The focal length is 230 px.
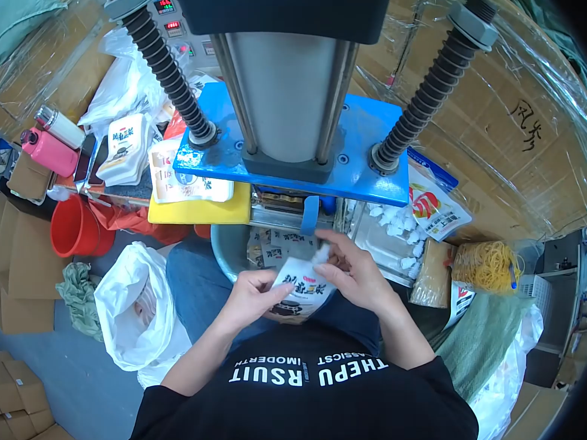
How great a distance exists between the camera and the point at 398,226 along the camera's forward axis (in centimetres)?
41.1

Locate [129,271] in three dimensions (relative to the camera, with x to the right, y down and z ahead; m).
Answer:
(-0.542, 0.177, 0.615)

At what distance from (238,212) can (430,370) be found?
413mm

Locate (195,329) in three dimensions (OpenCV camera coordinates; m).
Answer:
(-0.209, 0.243, 0.434)

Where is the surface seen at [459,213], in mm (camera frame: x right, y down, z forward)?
(275, -9, 308)

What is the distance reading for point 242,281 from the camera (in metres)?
0.315

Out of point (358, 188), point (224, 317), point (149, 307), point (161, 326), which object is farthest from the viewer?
point (149, 307)

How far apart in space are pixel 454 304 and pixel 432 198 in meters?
0.224

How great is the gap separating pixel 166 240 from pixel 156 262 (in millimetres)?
550

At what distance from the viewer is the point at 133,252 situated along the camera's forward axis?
611 mm

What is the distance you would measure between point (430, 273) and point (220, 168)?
1.317 ft

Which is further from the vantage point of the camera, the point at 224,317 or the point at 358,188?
the point at 224,317

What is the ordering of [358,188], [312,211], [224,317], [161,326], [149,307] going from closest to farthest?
[358,188] → [224,317] → [312,211] → [161,326] → [149,307]

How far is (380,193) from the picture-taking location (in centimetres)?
20.2

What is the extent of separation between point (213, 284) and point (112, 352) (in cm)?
49.8

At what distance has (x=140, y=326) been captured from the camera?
0.845m

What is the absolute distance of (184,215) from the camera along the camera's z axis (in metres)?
0.402

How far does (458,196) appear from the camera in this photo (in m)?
0.284

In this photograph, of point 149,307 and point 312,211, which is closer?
point 312,211

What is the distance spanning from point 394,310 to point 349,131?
0.762ft

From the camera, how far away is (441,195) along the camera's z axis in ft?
1.008

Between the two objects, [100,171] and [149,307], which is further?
[149,307]

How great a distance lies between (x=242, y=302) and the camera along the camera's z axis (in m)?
0.300
